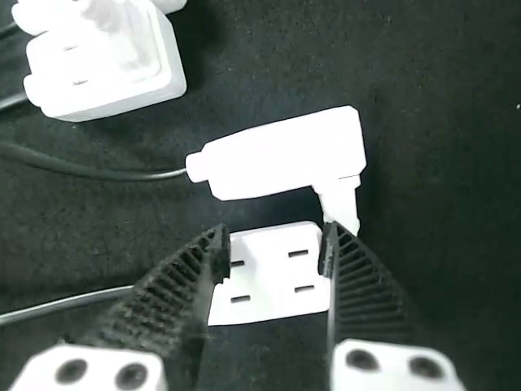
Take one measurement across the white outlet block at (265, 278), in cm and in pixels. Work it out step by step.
True size ≈ 3.4 cm
Edges: (258, 229), (271, 319)
Apparent size = √((271 − 258)² + (319 − 229)²) = 91 px
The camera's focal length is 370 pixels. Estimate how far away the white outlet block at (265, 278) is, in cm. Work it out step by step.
Distance = focal length × true size ÷ apparent size = 370 × 3.4 ÷ 91 = 13.8 cm
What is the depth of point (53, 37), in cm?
12.0
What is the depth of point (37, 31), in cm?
12.5
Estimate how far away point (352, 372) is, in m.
0.073
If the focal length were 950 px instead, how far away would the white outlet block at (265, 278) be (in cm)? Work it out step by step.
Distance = focal length × true size ÷ apparent size = 950 × 3.4 ÷ 91 = 35.5 cm
